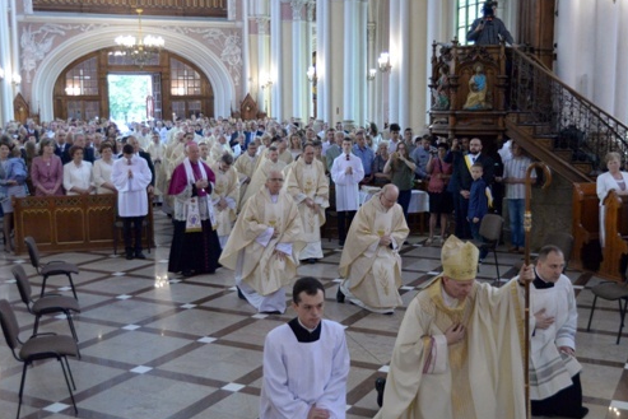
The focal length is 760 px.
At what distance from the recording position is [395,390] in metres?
5.11

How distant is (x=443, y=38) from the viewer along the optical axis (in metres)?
17.1

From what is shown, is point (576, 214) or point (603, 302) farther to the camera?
point (576, 214)

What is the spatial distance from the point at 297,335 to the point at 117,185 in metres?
7.71

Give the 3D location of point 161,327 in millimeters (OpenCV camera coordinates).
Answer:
(-1641, 1274, 8215)

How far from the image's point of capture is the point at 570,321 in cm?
553

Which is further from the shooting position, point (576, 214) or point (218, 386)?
point (576, 214)

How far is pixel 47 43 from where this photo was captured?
33965 millimetres

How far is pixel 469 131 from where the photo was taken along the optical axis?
40.6ft

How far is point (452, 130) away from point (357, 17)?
11.0 meters

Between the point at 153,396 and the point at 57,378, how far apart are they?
1024 millimetres

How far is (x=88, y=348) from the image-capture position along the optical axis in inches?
298

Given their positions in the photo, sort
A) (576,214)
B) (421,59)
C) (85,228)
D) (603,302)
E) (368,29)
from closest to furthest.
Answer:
1. (603,302)
2. (576,214)
3. (85,228)
4. (421,59)
5. (368,29)

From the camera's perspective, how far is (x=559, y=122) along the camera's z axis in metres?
12.1

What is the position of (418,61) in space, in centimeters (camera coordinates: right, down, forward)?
(241, -340, 1745)

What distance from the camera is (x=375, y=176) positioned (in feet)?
43.1

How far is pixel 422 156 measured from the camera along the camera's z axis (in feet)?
44.4

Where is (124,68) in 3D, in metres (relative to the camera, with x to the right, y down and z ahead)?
(-9.01, -6.72, 36.55)

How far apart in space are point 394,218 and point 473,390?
13.3 feet

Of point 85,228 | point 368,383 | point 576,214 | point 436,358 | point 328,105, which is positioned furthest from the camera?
point 328,105

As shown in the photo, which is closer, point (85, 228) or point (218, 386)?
point (218, 386)

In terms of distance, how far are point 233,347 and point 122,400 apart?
1.53m

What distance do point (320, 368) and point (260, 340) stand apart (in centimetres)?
327
